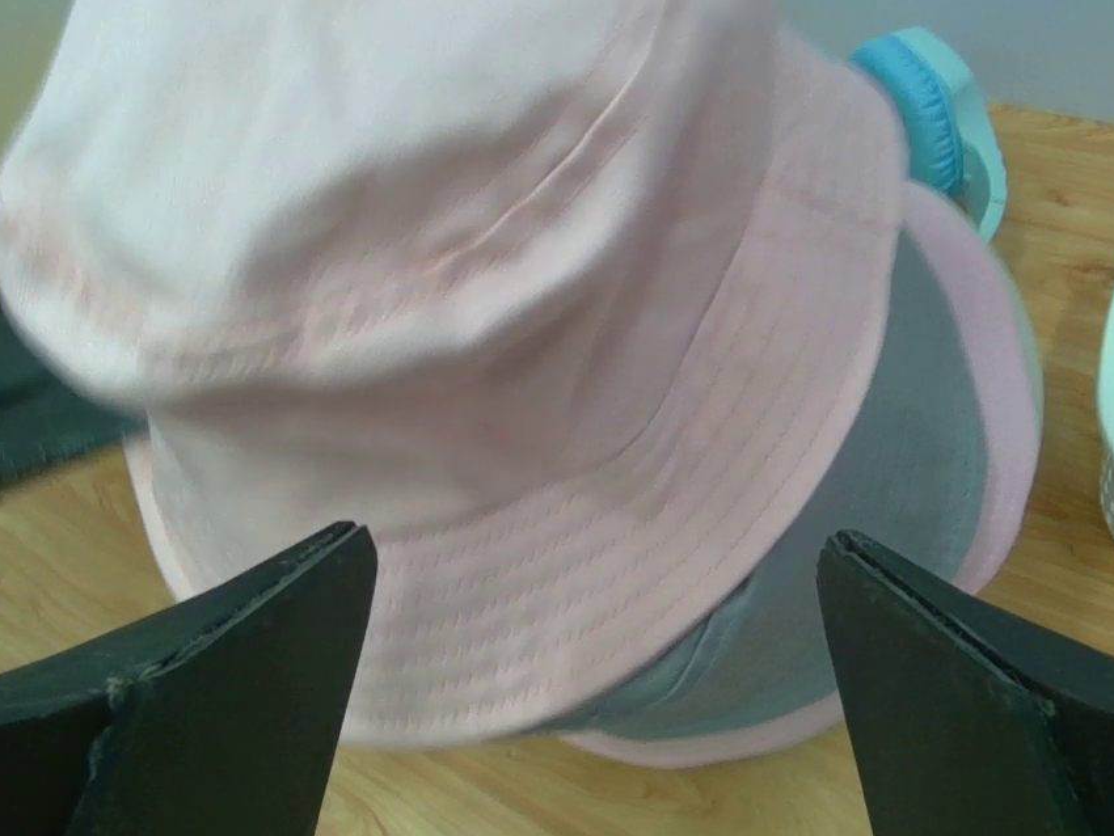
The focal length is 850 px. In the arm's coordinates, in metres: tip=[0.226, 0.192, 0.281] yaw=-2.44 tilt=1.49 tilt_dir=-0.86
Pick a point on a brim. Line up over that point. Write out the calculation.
Brim: pixel (553, 568)
Spot straight below the gripper: (617, 647)
Error right in the image ≈ -0.014 m
Error up in the image ≈ 0.017 m
Image right, in the arm's axes = (cos(yaw), sin(yaw)) = (cos(-2.44), sin(-2.44)) = (-0.764, -0.645)
Image up, in the arm's axes = (-sin(yaw), cos(yaw)) = (0.645, -0.764)
Move = error right × image right + error up × image up = -0.014 × (-0.764, -0.645) + 0.017 × (0.645, -0.764) = (0.022, -0.004) m
New position = tip + move = (0.226, 0.192) + (0.022, -0.004) = (0.248, 0.188) m
Length of the move = √(0.022² + (-0.004)²) = 0.022 m
Lined up before the move (within 0.02 m)? 0.022 ≥ 0.02, so no
